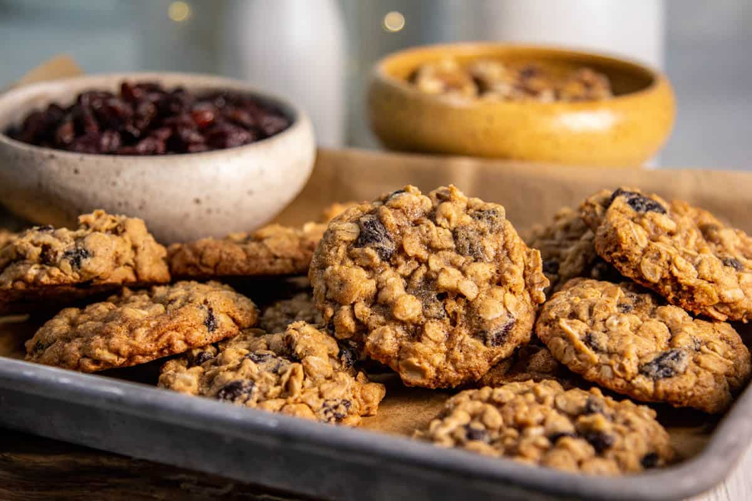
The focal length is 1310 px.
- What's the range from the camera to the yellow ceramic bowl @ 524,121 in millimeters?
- I'd estimate 547 millimeters.
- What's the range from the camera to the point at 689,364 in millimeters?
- I'd estimate 380 millimeters.
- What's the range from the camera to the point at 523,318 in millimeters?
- I'd estimate 392 millimeters.
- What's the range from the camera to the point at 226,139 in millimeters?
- I'd estimate 484 millimeters.
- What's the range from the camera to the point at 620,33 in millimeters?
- I'd estimate 668 millimeters.
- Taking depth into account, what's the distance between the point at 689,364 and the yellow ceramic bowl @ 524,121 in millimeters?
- That's roughly 190 millimeters.
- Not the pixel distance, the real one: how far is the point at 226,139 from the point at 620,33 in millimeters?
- Looks like 267 millimeters.
